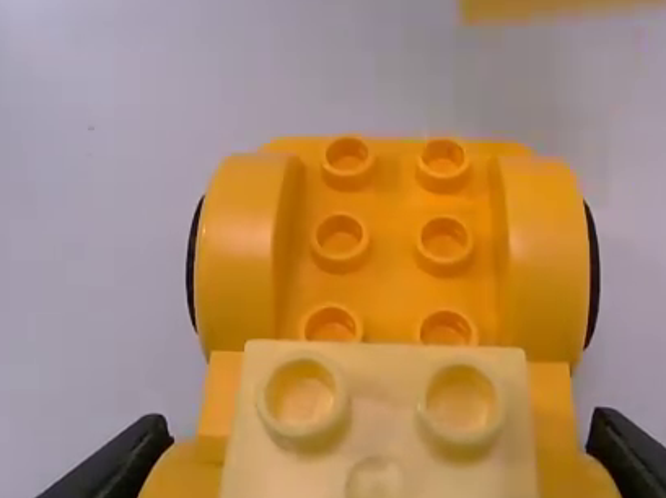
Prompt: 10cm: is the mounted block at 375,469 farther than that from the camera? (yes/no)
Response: No

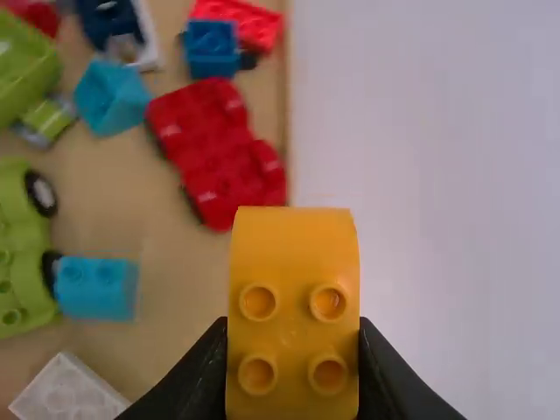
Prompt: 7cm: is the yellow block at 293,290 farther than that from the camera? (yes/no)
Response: Yes

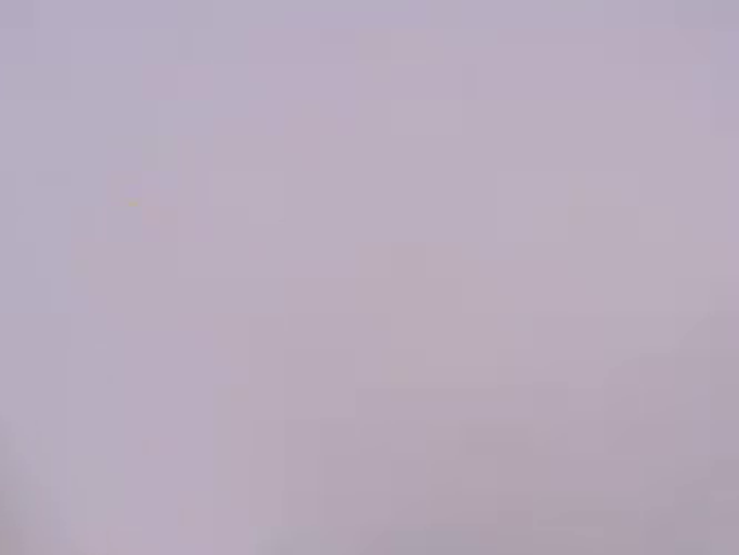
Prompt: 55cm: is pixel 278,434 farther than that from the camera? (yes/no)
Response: No

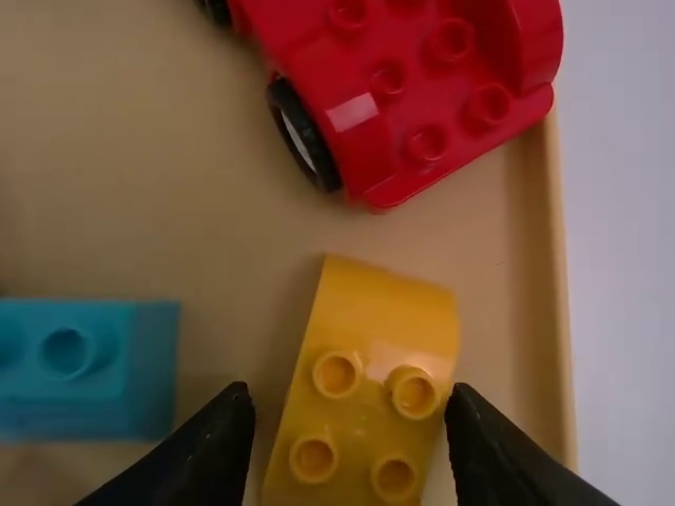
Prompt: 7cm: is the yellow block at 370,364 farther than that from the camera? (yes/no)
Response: Yes

